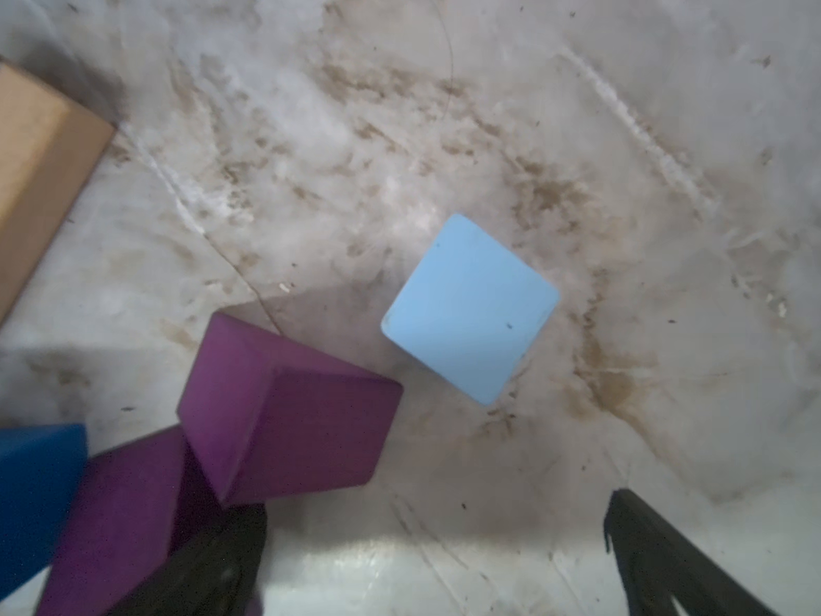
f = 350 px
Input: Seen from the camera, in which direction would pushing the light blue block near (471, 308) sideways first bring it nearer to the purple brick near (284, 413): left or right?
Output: Left
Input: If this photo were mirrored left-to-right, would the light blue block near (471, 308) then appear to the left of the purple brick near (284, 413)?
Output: Yes
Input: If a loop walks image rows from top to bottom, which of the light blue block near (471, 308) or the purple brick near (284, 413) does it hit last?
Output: The purple brick
